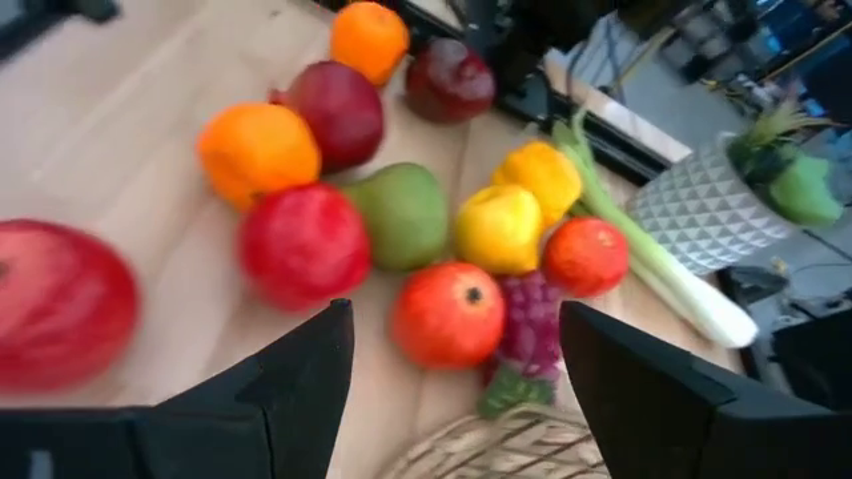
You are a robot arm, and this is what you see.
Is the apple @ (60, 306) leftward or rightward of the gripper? I'm going with left.
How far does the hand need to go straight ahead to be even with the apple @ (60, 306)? Still 0.059m.
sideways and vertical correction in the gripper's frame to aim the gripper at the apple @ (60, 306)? The gripper should go 0.160m to the left and 0.031m down.
